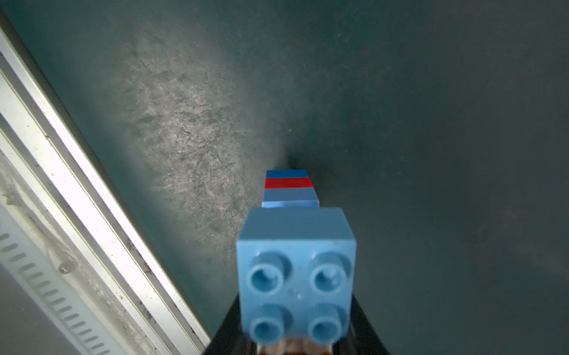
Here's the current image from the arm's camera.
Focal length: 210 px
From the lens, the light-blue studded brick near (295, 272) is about 5.9 centimetres away.
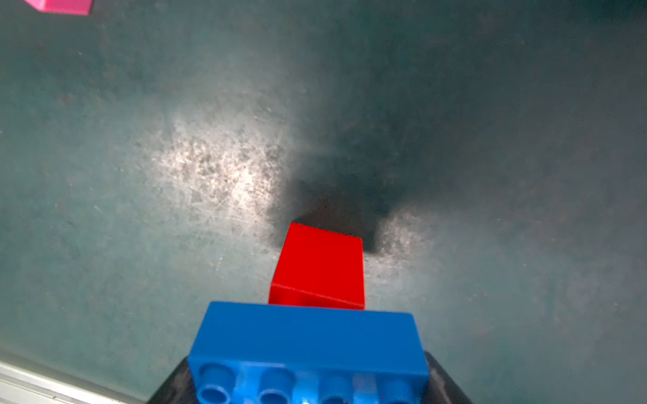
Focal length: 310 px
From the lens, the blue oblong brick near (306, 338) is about 8.0 centimetres away.
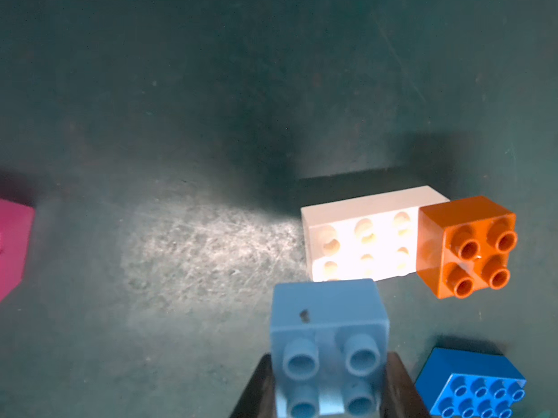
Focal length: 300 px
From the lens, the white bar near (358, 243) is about 11.8 centimetres away.
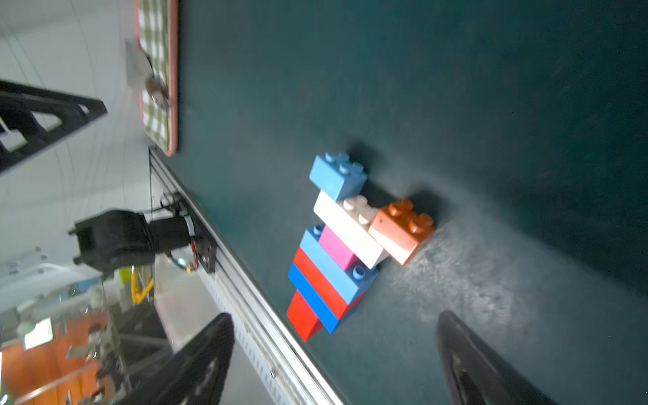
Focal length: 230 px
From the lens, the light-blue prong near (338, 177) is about 17.3 centimetres away.
